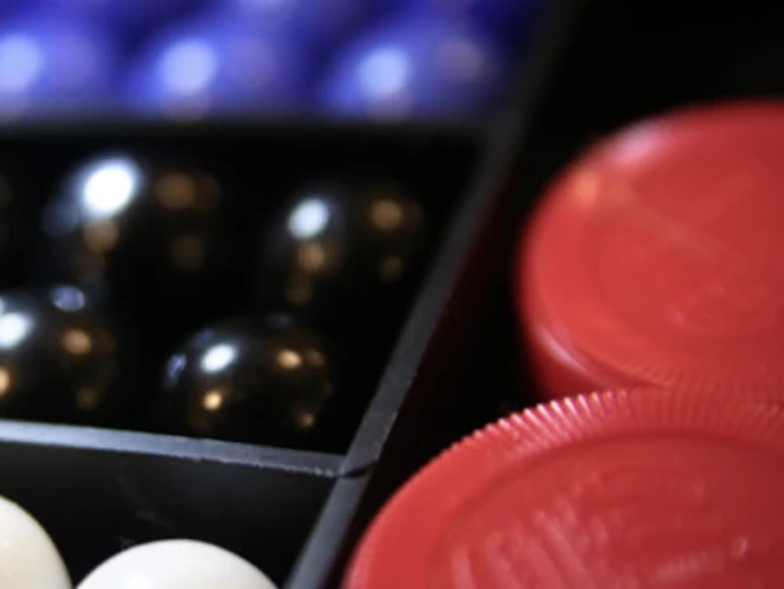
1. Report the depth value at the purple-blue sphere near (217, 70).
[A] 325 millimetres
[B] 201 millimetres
[B] 201 millimetres
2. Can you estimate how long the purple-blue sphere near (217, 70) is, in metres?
0.016 metres
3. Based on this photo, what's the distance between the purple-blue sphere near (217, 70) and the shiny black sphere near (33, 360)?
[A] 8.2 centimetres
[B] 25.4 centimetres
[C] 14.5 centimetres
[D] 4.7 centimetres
[D] 4.7 centimetres
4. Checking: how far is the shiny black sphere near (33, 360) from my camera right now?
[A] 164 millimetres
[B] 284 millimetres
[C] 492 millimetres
[A] 164 millimetres
